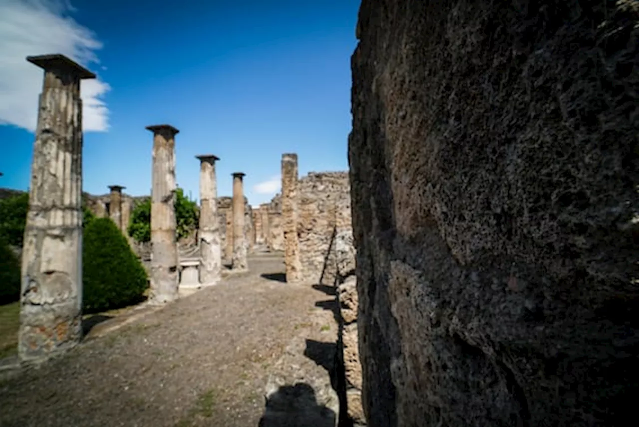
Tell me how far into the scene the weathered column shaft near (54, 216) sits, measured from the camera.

From where the picture was taken, the weathered column shaft near (54, 216) is about 4.71 m away.

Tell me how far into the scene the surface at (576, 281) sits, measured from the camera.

From where the picture was taken, the surface at (576, 281) is about 1.39 m away.

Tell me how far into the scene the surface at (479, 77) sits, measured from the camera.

From where the picture was taken, the surface at (479, 77) is about 1.48 m away.

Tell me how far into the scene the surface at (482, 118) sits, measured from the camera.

From where the picture was taken, the surface at (482, 118) is about 1.48 m away.

